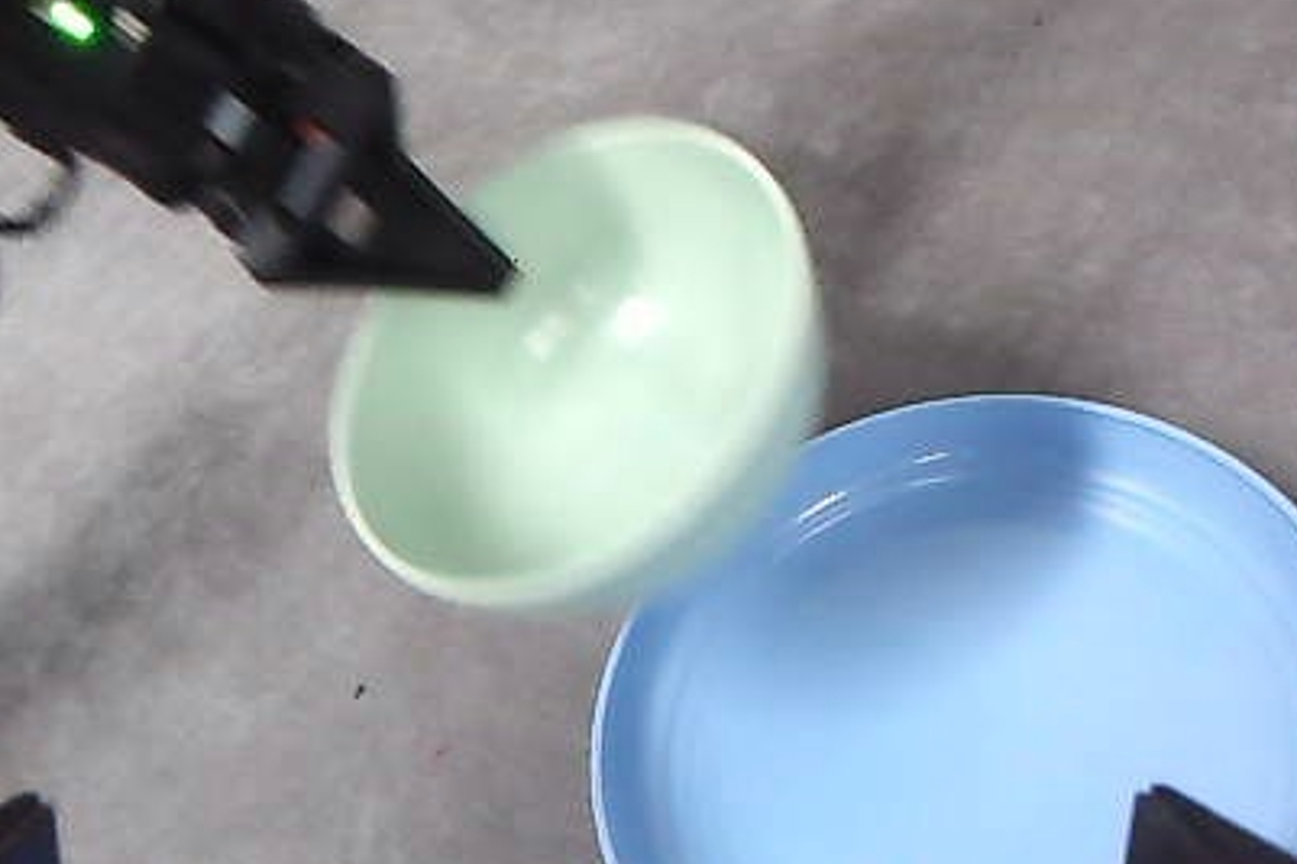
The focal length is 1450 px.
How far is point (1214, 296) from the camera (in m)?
0.45
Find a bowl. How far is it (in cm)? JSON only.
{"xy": [574, 364], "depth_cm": 44.3}
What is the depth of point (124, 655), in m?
0.54
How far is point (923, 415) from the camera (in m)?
0.43
